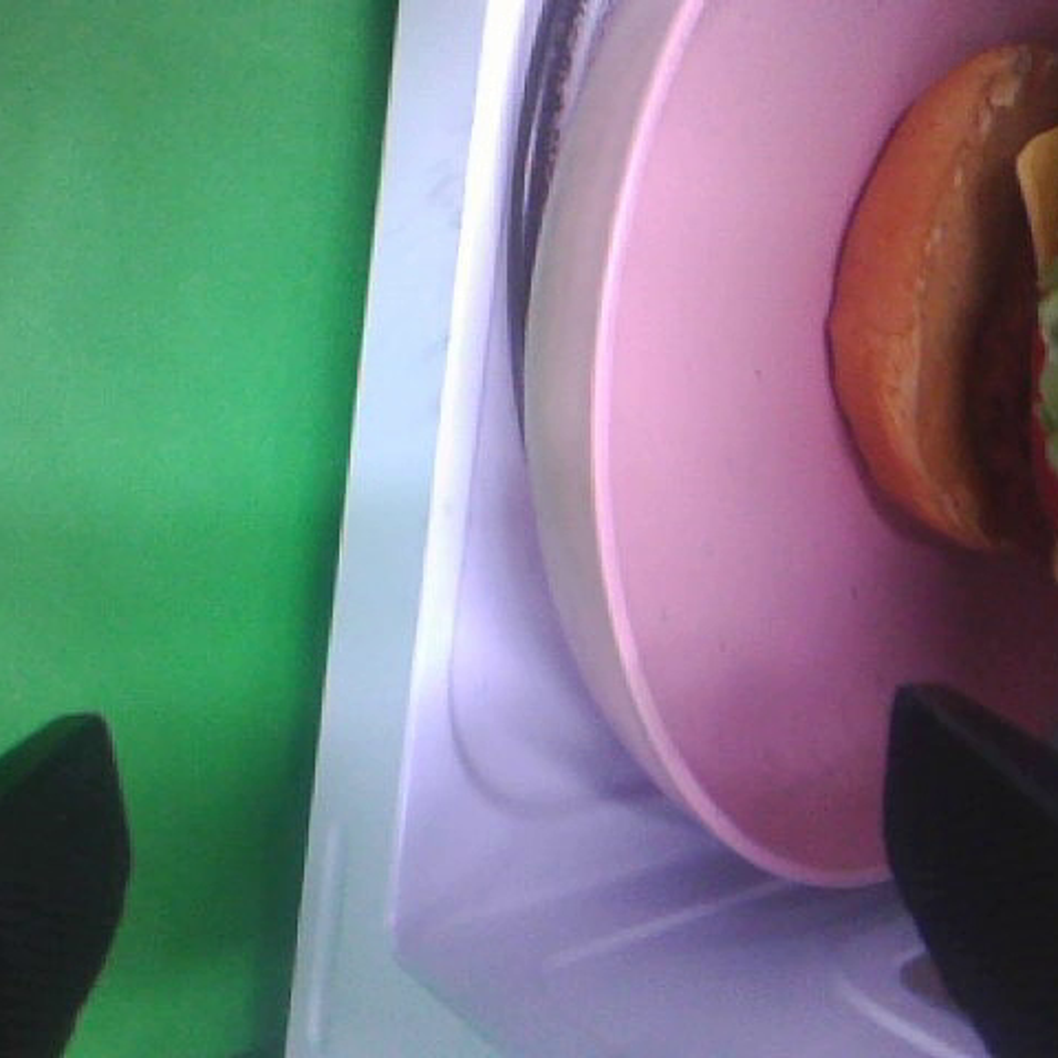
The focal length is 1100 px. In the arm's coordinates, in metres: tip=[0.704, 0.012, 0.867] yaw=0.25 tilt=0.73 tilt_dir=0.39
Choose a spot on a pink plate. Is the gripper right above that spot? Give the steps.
Pink plate: pixel (746, 607)
Going straight down, the gripper lands at: (118, 564)
Error right in the picture ≈ 0.104 m
Error up in the picture ≈ -0.018 m
Picture right, in the arm's axes = (cos(yaw), sin(yaw)) = (cos(0.25), sin(0.25)) = (0.969, 0.247)
Picture up, in the arm's axes = (-sin(yaw), cos(yaw)) = (-0.247, 0.969)
Move = error right · picture right + error up · picture up = 0.104 · (0.969, 0.247) + (-0.018) · (-0.247, 0.969) = (0.105, 0.008) m
New position = tip + move = (0.704, 0.012) + (0.105, 0.008) = (0.809, 0.020) m
Length of the move = √(0.105² + 0.008²) = 0.105 m
Lined up (within 0.02 m)? 0.105 ≥ 0.02, so no
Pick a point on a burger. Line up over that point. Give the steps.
Burger: pixel (1010, 320)
Going straight down, the gripper lands at: (118, 564)
Error right in the picture ≈ 0.150 m
Error up in the picture ≈ 0.037 m
Picture right, in the arm's axes = (cos(yaw), sin(yaw)) = (cos(0.25), sin(0.25)) = (0.969, 0.247)
Picture up, in the arm's axes = (-sin(yaw), cos(yaw)) = (-0.247, 0.969)
Move = error right · picture right + error up · picture up = 0.150 · (0.969, 0.247) + 0.037 · (-0.247, 0.969) = (0.136, 0.073) m
New position = tip + move = (0.704, 0.012) + (0.136, 0.073) = (0.840, 0.085) m
Length of the move = √(0.136² + 0.073²) = 0.154 m
Lined up already (within 0.02 m)? 0.154 ≥ 0.02, so no
